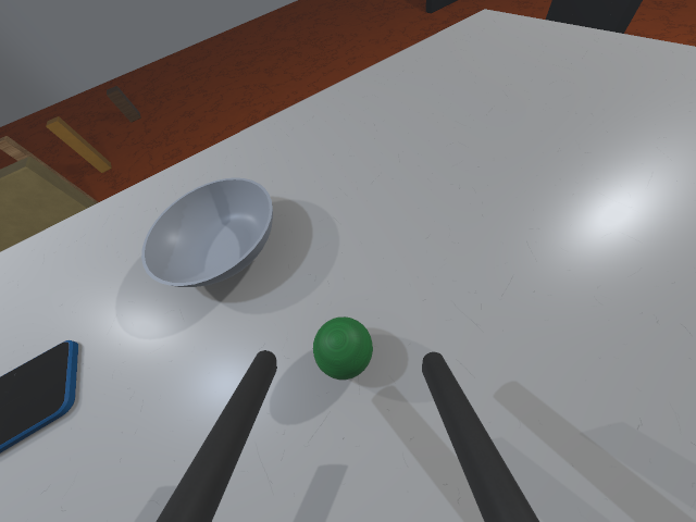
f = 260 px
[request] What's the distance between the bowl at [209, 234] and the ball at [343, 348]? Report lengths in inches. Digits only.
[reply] 8.8
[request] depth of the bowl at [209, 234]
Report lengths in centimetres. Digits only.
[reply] 29.7
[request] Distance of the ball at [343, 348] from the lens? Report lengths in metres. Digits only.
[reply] 0.164
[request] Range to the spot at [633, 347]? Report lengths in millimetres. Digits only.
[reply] 172
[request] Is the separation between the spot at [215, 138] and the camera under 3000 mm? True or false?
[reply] True
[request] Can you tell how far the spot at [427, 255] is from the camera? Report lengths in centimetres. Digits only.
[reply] 23.7
